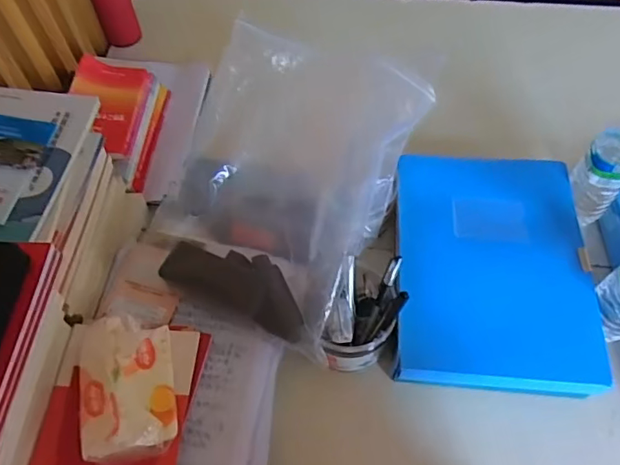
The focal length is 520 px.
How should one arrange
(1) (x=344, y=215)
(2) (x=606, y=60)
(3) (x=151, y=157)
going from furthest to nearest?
(2) (x=606, y=60) > (3) (x=151, y=157) > (1) (x=344, y=215)

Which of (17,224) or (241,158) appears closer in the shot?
(17,224)

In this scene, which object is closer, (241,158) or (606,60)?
(241,158)

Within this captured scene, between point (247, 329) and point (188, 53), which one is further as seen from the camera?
point (188, 53)

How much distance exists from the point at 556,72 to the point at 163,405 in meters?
0.929

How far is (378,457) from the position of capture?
671 mm

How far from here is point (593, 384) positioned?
1.911ft

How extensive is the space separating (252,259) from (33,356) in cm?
25.8

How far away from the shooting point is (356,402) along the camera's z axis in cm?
68.2

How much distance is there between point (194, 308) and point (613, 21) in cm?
98.9

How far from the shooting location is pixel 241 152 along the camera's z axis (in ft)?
2.301

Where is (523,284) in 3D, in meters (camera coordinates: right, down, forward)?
(0.265, 0.065, 0.643)

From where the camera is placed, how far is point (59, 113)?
2.050 feet

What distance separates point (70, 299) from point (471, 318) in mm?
485

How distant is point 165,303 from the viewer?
2.157ft

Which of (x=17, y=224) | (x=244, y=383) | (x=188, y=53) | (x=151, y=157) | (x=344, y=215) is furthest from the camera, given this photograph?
(x=188, y=53)

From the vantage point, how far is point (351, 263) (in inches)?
24.89

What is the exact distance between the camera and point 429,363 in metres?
0.629

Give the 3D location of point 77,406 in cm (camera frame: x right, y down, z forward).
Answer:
(-24.7, 18.5, 54.8)

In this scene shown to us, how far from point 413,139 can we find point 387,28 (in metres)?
0.202

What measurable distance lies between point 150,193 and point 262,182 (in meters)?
0.202

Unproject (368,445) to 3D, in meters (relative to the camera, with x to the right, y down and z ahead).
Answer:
(0.076, 0.277, 0.673)

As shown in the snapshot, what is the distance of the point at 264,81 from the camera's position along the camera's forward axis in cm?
69.3
